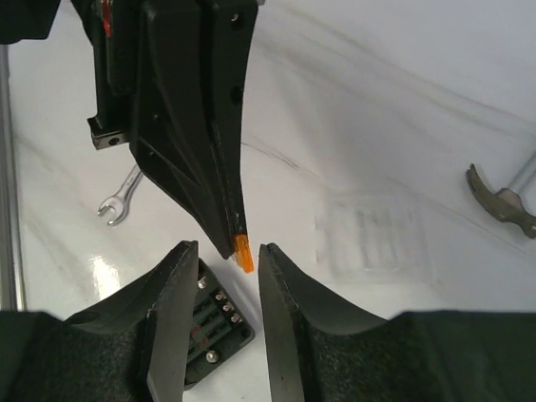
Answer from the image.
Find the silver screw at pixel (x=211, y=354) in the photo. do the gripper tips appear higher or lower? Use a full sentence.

In the photo, the gripper tips appear higher than the silver screw at pixel (x=211, y=354).

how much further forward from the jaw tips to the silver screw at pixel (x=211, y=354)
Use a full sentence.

Along where the gripper points, the separation between its tips and the silver screw at pixel (x=211, y=354) is 1.0 in.

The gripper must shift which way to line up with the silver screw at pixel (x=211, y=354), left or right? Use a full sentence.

Measured against the claw, the silver screw at pixel (x=211, y=354) lies left.

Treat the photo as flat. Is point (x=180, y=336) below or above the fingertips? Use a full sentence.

Point (x=180, y=336) appears below the fingertips in the photo.

